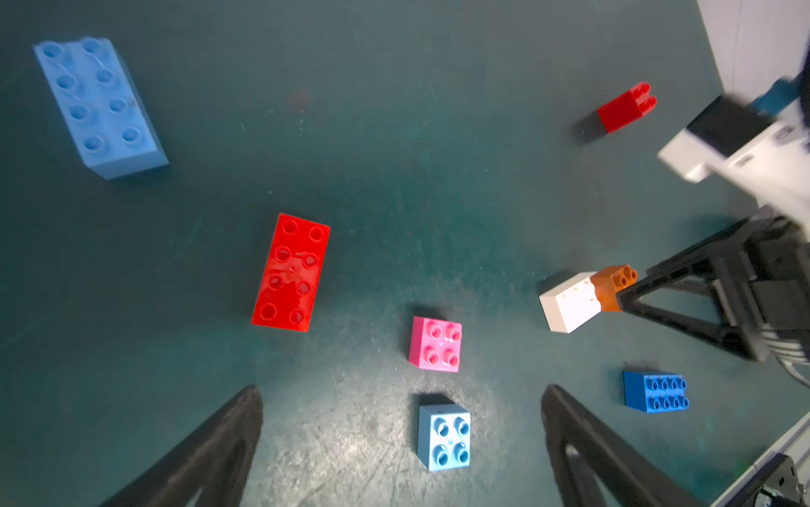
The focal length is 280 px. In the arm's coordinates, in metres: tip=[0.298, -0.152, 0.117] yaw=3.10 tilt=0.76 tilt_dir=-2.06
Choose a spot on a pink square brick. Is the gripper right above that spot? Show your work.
Pink square brick: pixel (437, 335)
Where the gripper would land: (342, 359)
Offset right in the image ≈ 0.059 m
Offset up in the image ≈ 0.014 m
Image right, in the arm's axes = (cos(yaw), sin(yaw)) = (cos(3.10), sin(3.10)) = (-0.999, 0.042)
Image up, in the arm's axes = (-sin(yaw), cos(yaw)) = (-0.042, -0.999)
Move = offset right × image right + offset up × image up = 0.059 × (-0.999, 0.042) + 0.014 × (-0.042, -0.999) = (-0.060, -0.012) m
Target = tip + move = (0.298, -0.152) + (-0.060, -0.012) = (0.238, -0.164) m
Distance to move = √((-0.060)² + (-0.012)²) = 0.061 m
Lined up (within 0.02 m)? 0.061 ≥ 0.02, so no
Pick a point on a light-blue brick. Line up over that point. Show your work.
Light-blue brick: pixel (443, 446)
Where the gripper would land: (342, 359)
Offset right in the image ≈ 0.064 m
Offset up in the image ≈ -0.052 m
Image right, in the arm's axes = (cos(yaw), sin(yaw)) = (cos(3.10), sin(3.10)) = (-0.999, 0.042)
Image up, in the arm's axes = (-sin(yaw), cos(yaw)) = (-0.042, -0.999)
Move = offset right × image right + offset up × image up = 0.064 × (-0.999, 0.042) + (-0.052) × (-0.042, -0.999) = (-0.062, 0.055) m
Target = tip + move = (0.298, -0.152) + (-0.062, 0.055) = (0.236, -0.097) m
Distance to move = √((-0.062)² + 0.055²) = 0.083 m
Lined up before the move (within 0.02 m)? 0.083 ≥ 0.02, so no
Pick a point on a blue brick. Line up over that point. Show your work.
Blue brick: pixel (85, 71)
Where the gripper would land: (342, 359)
Offset right in the image ≈ -0.144 m
Offset up in the image ≈ 0.146 m
Image right, in the arm's axes = (cos(yaw), sin(yaw)) = (cos(3.10), sin(3.10)) = (-0.999, 0.042)
Image up, in the arm's axes = (-sin(yaw), cos(yaw)) = (-0.042, -0.999)
Move = offset right × image right + offset up × image up = -0.144 × (-0.999, 0.042) + 0.146 × (-0.042, -0.999) = (0.138, -0.152) m
Target = tip + move = (0.298, -0.152) + (0.138, -0.152) = (0.436, -0.304) m
Distance to move = √(0.138² + (-0.152)²) = 0.205 m
Lined up before the move (within 0.02 m)? 0.205 ≥ 0.02, so no
